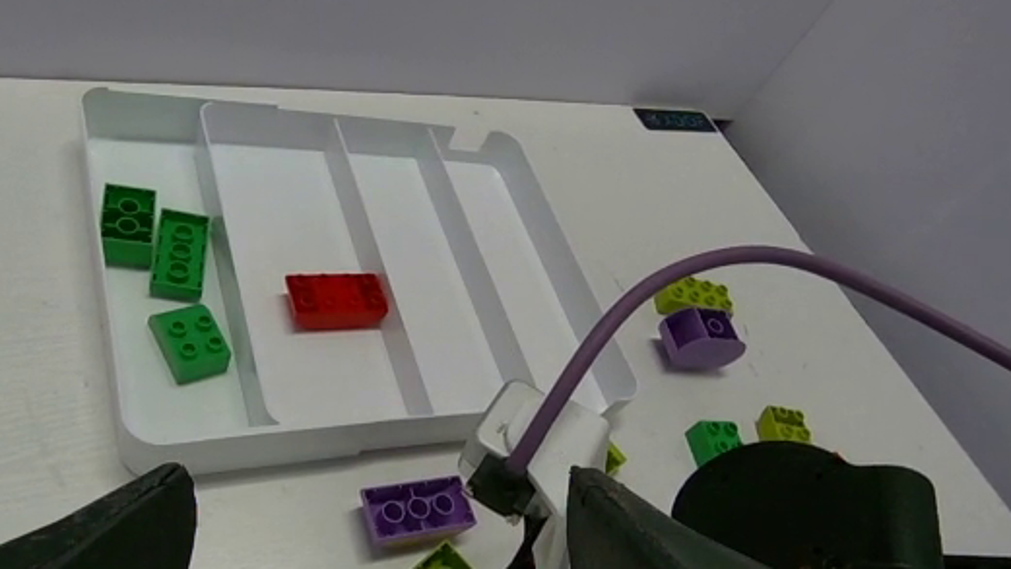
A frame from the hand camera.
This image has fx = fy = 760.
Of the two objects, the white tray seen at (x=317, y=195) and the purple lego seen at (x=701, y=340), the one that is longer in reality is the white tray.
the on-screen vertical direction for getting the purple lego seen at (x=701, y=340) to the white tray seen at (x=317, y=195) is up
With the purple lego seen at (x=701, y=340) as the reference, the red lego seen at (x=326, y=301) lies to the left in the picture.
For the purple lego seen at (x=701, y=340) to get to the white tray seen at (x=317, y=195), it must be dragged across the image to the left.
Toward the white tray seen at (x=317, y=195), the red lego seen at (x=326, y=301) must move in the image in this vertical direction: up.
